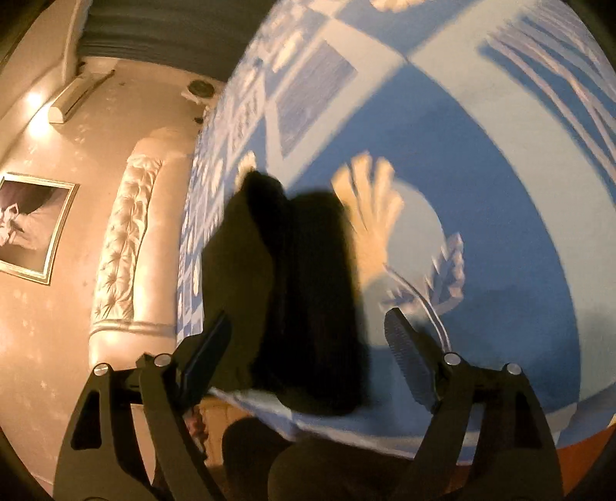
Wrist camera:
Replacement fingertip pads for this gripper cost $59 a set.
Does the surface at [342, 296] or the surface at [169, 289] sit farther from the camera? It's the surface at [169, 289].
Please report the distance between the lens and the tufted headboard near [126, 239]. I'd say 114.9 cm.
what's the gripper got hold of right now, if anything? nothing gripped
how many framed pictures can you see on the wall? one
Does the surface at [120, 216] sit beyond the 82 cm mark from the camera? Reply YES or NO. YES
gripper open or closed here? The gripper is open, with its fingers spread wide apart.
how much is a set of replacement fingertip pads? $59
Depth comparison between the surface at [410, 261] and the surface at [191, 94]: which is farther? The farther one is the surface at [191, 94].
